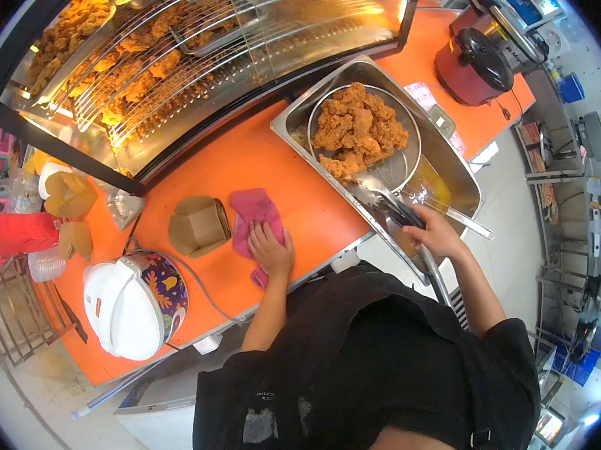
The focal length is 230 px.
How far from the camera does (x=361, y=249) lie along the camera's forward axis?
1.426 m

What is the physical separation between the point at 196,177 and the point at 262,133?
0.776ft

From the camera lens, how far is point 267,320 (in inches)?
16.81

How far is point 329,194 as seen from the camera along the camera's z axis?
0.632 meters

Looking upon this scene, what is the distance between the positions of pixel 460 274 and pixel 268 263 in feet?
1.405

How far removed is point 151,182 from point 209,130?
0.657 feet

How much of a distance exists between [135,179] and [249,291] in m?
0.422

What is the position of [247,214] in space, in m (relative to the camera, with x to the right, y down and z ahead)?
(-0.135, -0.026, 0.585)

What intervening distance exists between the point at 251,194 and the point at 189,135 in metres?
0.218

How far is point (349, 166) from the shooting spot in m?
0.510

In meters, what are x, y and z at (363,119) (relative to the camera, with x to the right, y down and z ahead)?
(0.144, -0.243, 0.475)

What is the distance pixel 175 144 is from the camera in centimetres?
43.8

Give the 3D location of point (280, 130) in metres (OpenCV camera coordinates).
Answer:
(-0.040, -0.199, 0.456)

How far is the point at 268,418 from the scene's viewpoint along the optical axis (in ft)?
0.580

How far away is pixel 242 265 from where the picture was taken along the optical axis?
60.1 cm

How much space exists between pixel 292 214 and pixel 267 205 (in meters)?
0.084

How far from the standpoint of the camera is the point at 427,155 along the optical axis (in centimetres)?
57.0

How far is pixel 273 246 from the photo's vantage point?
55.5cm
